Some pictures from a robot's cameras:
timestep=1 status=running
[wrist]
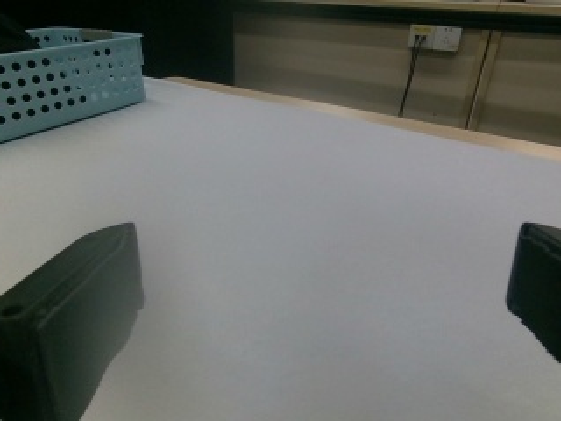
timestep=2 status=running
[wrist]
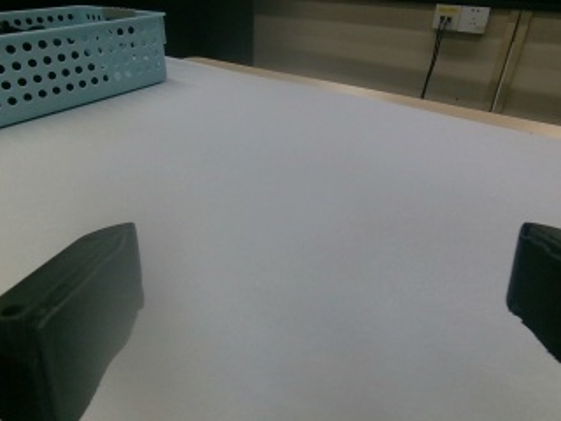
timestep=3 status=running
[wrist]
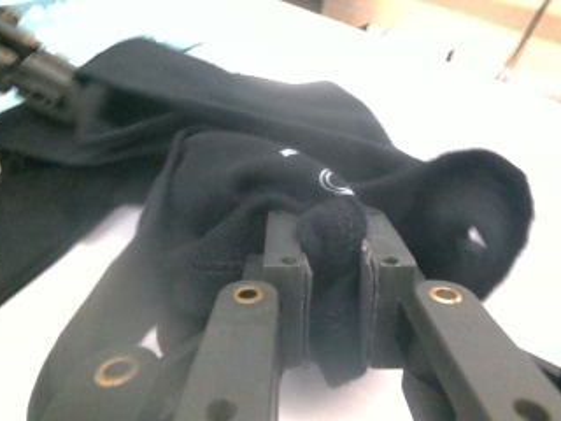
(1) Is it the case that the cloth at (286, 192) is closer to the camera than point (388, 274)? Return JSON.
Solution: {"answer": false}
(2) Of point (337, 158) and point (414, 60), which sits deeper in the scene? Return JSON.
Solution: {"answer": "point (414, 60)"}
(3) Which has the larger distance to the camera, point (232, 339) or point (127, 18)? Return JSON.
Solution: {"answer": "point (127, 18)"}
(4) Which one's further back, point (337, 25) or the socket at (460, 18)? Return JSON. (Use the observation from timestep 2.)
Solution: {"answer": "point (337, 25)"}
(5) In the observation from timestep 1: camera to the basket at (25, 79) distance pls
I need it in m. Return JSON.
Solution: {"answer_m": 0.390}
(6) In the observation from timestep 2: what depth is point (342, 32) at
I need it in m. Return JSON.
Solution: {"answer_m": 1.524}
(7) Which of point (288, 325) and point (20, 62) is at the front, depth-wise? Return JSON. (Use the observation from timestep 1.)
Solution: {"answer": "point (288, 325)"}
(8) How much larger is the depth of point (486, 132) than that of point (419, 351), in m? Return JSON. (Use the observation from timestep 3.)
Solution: {"answer_m": 0.245}
